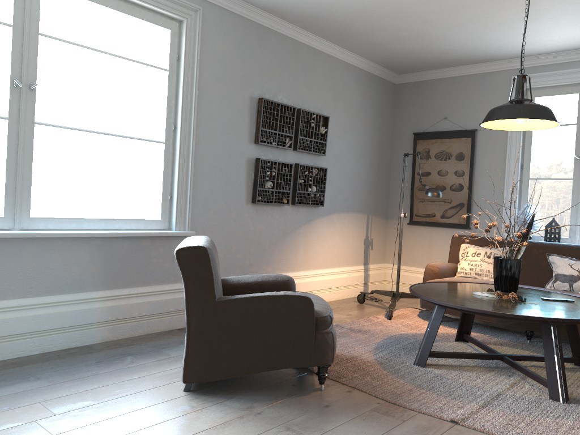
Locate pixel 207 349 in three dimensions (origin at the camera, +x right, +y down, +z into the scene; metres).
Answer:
(-0.44, 0.72, 2.66)

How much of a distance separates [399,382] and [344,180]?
9.87 feet

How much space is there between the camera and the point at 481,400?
2.75m

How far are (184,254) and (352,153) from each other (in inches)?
137

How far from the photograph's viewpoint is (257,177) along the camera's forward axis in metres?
4.54

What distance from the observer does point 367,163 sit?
6.01 metres

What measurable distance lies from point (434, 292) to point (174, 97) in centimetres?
245

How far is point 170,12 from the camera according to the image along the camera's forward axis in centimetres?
381

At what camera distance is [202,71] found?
13.4ft

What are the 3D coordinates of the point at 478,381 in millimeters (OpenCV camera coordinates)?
(1161, 1031, 3096)

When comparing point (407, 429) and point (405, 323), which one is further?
point (405, 323)

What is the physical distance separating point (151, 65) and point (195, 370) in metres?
2.30

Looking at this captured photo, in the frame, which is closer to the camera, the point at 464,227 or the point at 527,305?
the point at 527,305

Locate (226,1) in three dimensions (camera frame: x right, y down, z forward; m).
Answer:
(-0.53, -1.77, 4.19)

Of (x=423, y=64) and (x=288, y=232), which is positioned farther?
(x=423, y=64)

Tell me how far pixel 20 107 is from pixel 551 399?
3.58 metres

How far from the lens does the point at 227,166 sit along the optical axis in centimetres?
435

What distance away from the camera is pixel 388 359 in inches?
135

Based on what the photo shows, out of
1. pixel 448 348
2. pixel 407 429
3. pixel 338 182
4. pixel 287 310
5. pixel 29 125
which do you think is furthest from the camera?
pixel 338 182

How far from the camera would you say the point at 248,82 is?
14.7 ft

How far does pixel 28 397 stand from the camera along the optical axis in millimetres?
2505

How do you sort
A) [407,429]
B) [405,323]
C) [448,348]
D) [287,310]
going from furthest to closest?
[405,323], [448,348], [287,310], [407,429]

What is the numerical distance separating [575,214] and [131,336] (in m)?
4.37
